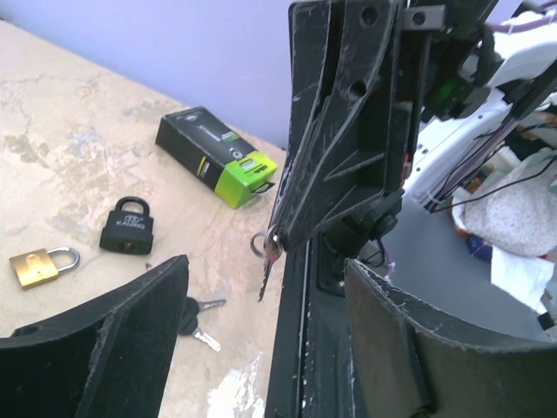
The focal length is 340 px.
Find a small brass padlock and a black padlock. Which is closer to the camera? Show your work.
Small brass padlock: at (39, 267), depth ≈ 34.0 cm
Black padlock: at (129, 226), depth ≈ 40.1 cm
Depths: 34.0 < 40.1
Closer to the camera: small brass padlock
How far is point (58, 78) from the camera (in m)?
0.576
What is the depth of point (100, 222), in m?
0.420
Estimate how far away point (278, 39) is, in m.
0.649
